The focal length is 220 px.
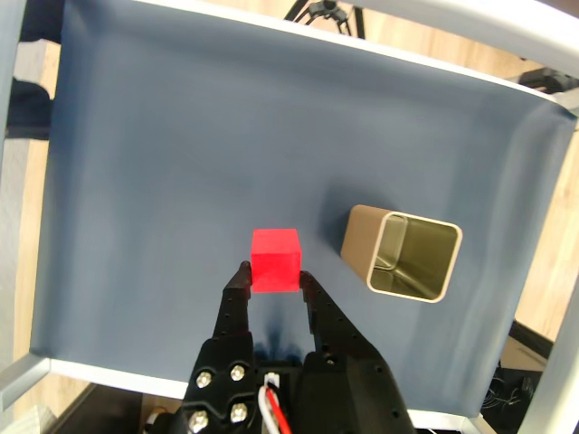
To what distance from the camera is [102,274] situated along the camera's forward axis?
0.259m

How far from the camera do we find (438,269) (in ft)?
0.722

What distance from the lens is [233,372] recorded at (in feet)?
0.260

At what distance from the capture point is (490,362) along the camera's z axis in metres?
0.300

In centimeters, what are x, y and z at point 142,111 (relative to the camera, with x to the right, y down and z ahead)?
(-15.4, -11.5, 24.3)

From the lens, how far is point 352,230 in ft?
0.827

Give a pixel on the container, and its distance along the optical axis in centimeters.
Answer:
(362, 243), 22.4 centimeters

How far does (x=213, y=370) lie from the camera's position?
7.8 centimetres

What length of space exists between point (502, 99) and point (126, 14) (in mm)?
412

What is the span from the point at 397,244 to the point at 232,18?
0.311m

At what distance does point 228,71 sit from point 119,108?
0.125 metres

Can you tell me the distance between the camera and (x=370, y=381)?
0.243 feet

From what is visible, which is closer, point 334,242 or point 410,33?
point 334,242

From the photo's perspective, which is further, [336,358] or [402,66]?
[402,66]

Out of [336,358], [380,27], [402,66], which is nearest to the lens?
[336,358]

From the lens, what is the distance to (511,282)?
280 millimetres

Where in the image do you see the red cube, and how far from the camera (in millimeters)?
[275,258], 139 millimeters

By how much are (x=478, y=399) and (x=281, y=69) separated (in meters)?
0.503

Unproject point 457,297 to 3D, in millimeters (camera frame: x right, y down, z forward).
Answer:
(226, 105, 287)
